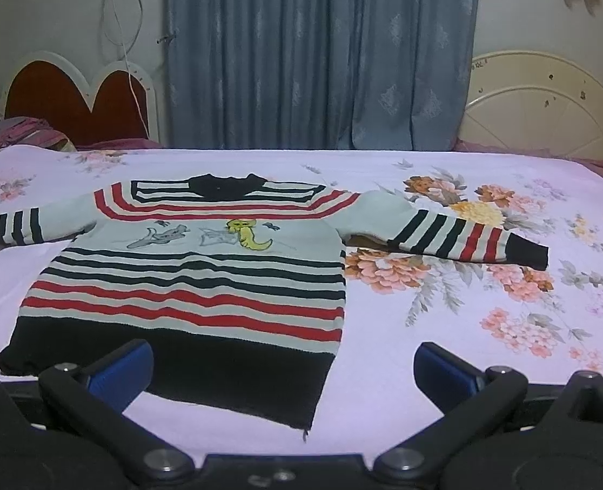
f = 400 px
### What's the depth to the point at (453, 241)? Tell me briefly.
Depth: 0.61 metres.

### How far is the point at (138, 108) from where the picture was taken? Answer in a sentence.
It's roughly 1.89 metres from the lens.

### Find the distance between the point at (104, 32) and the point at (537, 167). Tell me briefly.
About 2.08 metres, straight-line.

### The point at (148, 91) to the point at (128, 175), how far? Tell me briefly.
Around 1.28 metres.

### Which one is closer to the lens, the point at (148, 91) or the point at (128, 175), in this image? Tell me briefly.
Closer: the point at (128, 175)

### please estimate depth for the point at (167, 22)
Answer in a sentence.
The camera is 1.73 metres from the point at (167, 22).

### Is the point at (537, 167) less than 1.7 metres out from the lens? Write 1 for yes and 0 for no.
1

